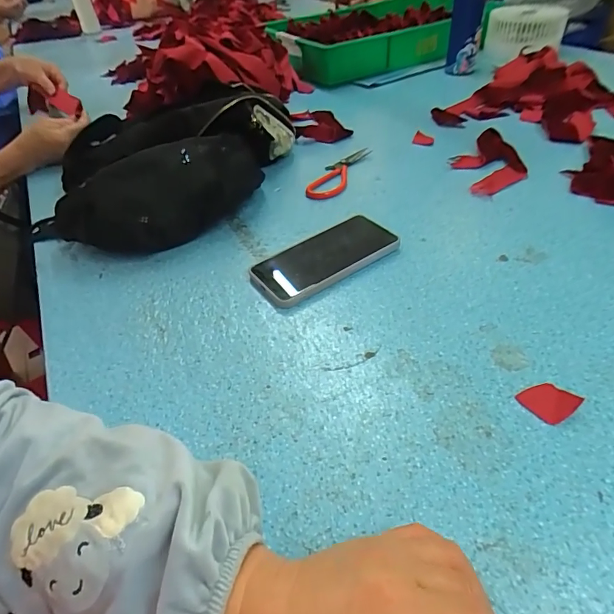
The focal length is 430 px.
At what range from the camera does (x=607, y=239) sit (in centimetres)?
46.5

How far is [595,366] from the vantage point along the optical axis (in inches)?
13.98

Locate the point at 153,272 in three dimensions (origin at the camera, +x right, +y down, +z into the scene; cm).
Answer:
(-17.8, -4.0, 49.8)

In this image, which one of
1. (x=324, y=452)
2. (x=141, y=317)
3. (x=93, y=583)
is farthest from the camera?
(x=141, y=317)

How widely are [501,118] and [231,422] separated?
2.259ft

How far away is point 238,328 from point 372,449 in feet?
0.58

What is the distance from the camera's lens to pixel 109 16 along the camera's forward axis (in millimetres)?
1571

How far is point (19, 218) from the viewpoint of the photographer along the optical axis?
2.705 feet

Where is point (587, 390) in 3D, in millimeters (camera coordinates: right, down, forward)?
(222, 66, 340)

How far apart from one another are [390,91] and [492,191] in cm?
44.2

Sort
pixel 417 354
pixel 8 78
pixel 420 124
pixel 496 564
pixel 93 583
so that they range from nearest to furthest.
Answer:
pixel 93 583, pixel 496 564, pixel 417 354, pixel 420 124, pixel 8 78

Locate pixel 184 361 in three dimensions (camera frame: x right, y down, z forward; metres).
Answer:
(-0.114, 0.050, 0.398)

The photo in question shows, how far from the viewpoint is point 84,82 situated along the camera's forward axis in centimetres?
112.9

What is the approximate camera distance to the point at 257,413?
34.9 cm

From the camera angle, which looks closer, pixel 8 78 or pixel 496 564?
pixel 496 564

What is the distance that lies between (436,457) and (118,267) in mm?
409

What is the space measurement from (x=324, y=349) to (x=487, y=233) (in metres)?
0.26

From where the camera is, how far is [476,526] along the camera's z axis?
27.5 centimetres

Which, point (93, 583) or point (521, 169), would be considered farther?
point (521, 169)

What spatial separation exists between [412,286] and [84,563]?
352mm

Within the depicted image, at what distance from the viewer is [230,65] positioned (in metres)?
0.79

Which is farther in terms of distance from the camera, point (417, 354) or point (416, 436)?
point (417, 354)

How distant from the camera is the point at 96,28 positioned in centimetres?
151.6
